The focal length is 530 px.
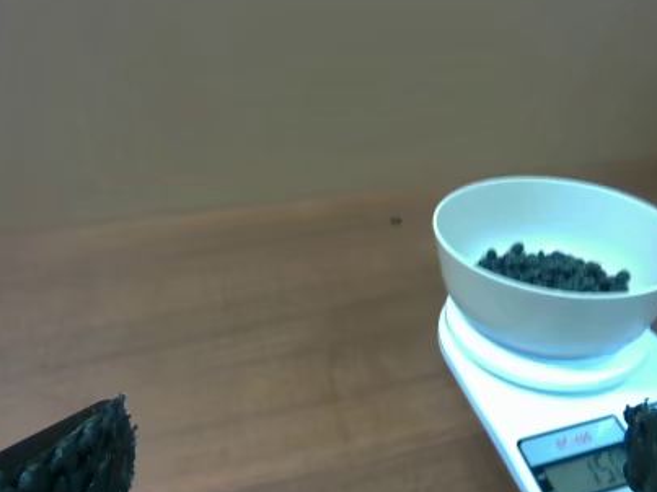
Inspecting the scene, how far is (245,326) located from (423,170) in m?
0.33

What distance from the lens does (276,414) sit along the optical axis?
35.0cm

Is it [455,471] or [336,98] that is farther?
[336,98]

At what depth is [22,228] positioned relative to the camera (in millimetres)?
601

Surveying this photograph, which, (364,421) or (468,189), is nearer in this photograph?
(364,421)

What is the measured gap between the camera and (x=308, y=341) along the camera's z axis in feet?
1.35

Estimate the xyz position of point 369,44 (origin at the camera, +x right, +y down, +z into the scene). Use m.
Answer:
(0.045, -0.216, 0.566)

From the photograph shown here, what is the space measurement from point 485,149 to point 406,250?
0.717ft

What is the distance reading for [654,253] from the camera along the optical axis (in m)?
0.34

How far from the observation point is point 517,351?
32.0 cm

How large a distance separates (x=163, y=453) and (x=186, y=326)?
0.12 metres

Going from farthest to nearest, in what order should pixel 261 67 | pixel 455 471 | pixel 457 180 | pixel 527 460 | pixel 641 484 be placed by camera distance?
pixel 457 180 → pixel 261 67 → pixel 455 471 → pixel 527 460 → pixel 641 484

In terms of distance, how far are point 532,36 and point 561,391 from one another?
17.64 inches

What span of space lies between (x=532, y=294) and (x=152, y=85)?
0.44m

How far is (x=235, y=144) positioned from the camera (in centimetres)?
59.7

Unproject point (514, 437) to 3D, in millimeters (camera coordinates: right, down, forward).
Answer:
(105, 108, 288)

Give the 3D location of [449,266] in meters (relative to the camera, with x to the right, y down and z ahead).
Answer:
(0.076, 0.013, 0.328)

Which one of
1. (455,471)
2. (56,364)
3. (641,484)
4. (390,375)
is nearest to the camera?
(641,484)

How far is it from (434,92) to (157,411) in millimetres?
444

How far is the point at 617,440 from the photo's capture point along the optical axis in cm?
28.2

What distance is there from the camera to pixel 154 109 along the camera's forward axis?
565 mm

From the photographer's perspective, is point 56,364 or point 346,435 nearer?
point 346,435

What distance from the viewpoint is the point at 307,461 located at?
0.32 m
